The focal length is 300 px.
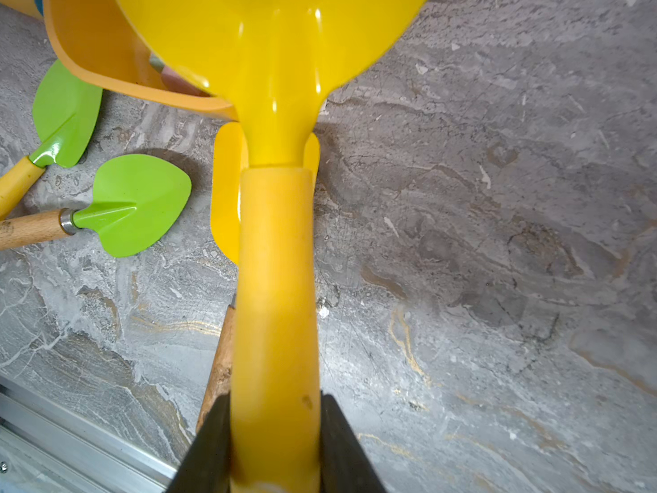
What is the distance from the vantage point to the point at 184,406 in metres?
0.217

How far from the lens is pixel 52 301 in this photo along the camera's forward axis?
9.04 inches

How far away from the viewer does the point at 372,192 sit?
0.633 feet

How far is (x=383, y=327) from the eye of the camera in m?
0.196

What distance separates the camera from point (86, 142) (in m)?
0.207

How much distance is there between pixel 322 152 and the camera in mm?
196

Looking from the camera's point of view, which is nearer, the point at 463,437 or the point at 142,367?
the point at 463,437

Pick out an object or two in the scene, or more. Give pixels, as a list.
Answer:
- yellow shovel (274, 253)

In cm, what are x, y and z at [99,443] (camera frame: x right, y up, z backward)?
(-19.6, -15.8, -23.0)

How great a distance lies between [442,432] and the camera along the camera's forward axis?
195 mm

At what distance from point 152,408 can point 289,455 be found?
221mm

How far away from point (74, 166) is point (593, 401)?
1.249ft

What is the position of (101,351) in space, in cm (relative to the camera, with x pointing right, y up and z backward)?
(-19.1, -8.3, -22.5)

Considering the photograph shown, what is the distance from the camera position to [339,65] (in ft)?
0.243

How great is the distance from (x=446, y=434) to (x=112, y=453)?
25.9 centimetres

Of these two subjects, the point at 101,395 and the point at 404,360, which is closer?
the point at 404,360

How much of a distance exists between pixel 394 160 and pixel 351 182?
28 millimetres

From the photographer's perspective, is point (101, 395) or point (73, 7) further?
point (101, 395)
